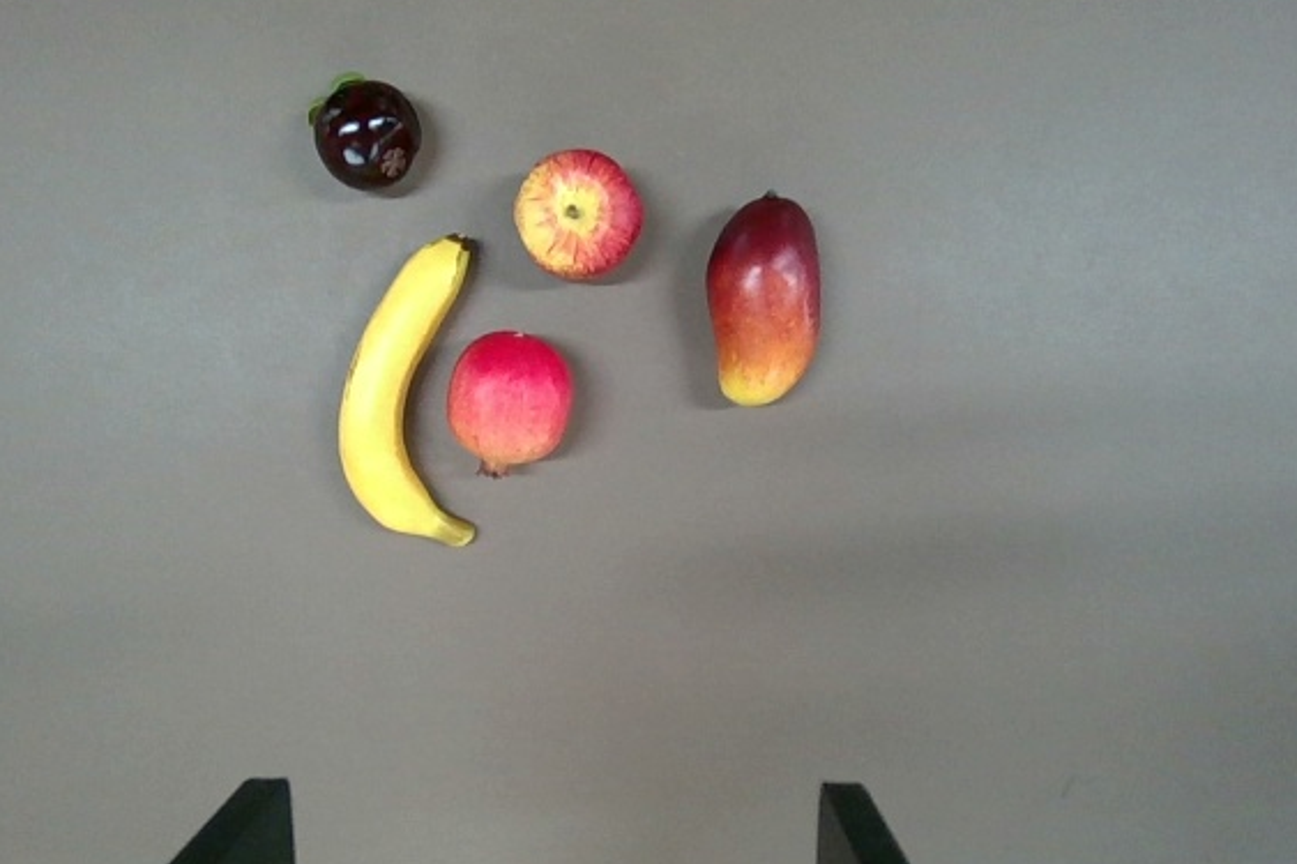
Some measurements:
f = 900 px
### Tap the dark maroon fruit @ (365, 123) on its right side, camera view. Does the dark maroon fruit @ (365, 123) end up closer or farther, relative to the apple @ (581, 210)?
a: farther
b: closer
a: farther

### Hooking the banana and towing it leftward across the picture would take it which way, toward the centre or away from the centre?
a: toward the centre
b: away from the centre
b: away from the centre

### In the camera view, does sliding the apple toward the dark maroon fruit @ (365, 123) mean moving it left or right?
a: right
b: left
b: left

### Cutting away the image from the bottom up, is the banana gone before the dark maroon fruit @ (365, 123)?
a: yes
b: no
a: yes

